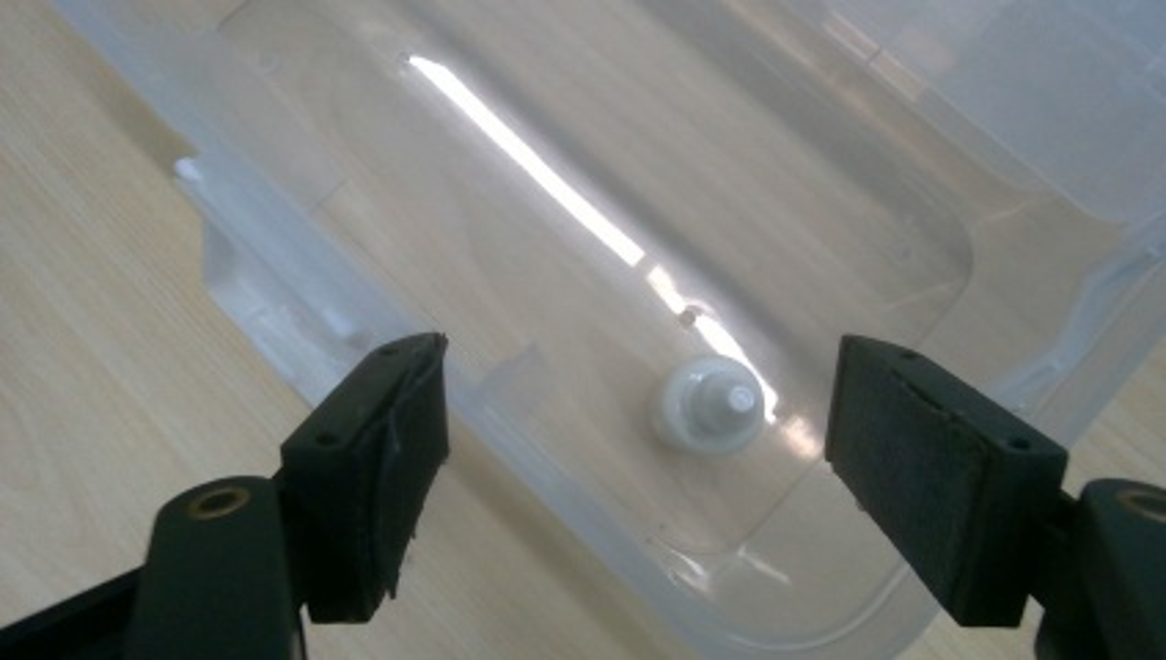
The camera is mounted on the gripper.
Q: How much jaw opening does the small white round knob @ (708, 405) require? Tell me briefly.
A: Somewhere near 1.6 inches.
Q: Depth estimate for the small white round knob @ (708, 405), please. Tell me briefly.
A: 9.0 inches.
